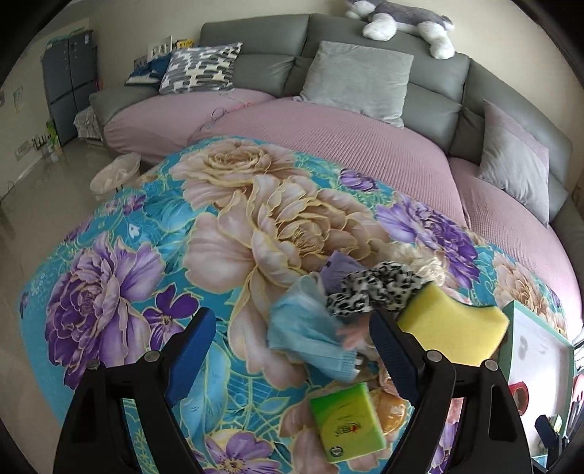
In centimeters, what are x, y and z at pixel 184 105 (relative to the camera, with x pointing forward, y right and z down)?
(66.3, -41.3, -56.3)

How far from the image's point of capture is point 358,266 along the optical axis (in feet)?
0.771

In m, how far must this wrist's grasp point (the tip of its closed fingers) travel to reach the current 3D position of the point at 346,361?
0.080

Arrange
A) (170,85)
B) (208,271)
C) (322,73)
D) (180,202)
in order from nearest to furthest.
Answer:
(208,271) < (180,202) < (322,73) < (170,85)

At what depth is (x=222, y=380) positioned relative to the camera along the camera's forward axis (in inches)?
6.70

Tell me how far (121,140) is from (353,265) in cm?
110.5

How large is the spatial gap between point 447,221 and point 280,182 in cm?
31.2

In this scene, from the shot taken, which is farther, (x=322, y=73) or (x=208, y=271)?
(x=322, y=73)

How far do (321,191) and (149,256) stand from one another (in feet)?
0.858

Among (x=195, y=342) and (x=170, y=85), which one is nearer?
(x=195, y=342)

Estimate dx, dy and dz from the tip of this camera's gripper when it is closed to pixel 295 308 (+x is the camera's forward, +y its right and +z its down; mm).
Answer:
(59, 4, 15)

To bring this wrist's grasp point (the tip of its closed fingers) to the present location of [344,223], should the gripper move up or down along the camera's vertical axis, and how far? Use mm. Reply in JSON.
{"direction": "up", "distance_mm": 73}

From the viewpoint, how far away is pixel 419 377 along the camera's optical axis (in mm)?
61

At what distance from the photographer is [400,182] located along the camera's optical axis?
405 millimetres

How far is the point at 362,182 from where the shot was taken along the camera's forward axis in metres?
0.370

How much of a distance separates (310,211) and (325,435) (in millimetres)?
268

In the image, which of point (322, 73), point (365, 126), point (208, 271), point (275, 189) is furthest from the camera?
point (322, 73)

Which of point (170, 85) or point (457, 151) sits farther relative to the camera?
point (170, 85)

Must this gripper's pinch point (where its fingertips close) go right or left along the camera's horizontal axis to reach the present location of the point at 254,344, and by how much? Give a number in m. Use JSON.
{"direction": "left", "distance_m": 0.034}

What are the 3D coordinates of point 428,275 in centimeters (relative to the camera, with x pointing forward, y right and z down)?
(19.2, 13.7, 2.5)

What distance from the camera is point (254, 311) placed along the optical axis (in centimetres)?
21.8

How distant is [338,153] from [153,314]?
0.445 m

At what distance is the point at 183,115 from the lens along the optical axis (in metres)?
0.621

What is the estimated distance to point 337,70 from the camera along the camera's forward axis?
0.617 meters

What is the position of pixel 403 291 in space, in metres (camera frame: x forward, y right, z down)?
(0.145, 0.081, 0.029)

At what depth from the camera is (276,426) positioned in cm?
14.8

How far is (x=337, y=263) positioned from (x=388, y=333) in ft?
0.503
